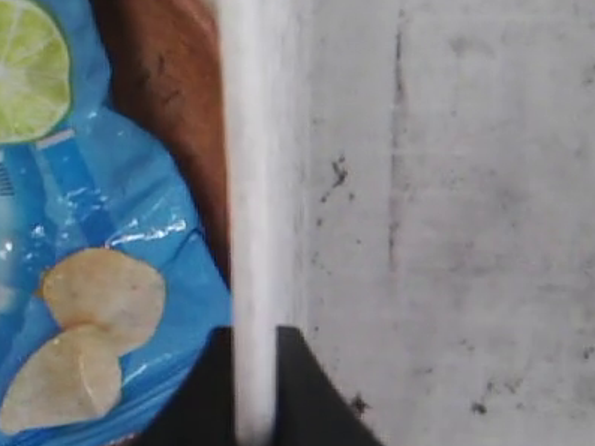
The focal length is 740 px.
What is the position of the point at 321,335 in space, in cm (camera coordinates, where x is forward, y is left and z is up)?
(17.1, -0.5, -2.6)

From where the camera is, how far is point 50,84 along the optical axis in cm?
15.8

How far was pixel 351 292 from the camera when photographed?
0.168 metres

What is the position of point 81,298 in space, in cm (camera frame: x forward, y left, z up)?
(16.9, 5.0, -1.8)

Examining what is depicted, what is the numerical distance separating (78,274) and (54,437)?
0.129ft

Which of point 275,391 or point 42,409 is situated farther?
point 42,409

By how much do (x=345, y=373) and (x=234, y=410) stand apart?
3.32 inches

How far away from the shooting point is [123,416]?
0.567 feet

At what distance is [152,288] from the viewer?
16.8 cm

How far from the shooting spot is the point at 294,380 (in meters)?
0.098

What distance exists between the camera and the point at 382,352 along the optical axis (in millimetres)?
170

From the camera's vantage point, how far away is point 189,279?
0.167 metres

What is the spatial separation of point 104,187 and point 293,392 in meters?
0.087

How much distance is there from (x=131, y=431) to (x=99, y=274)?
0.038 metres

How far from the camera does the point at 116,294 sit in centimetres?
16.9

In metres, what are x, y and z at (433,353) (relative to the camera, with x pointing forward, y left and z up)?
(0.169, -0.030, -0.029)

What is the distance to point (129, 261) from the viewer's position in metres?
0.167

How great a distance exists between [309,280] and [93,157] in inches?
2.21
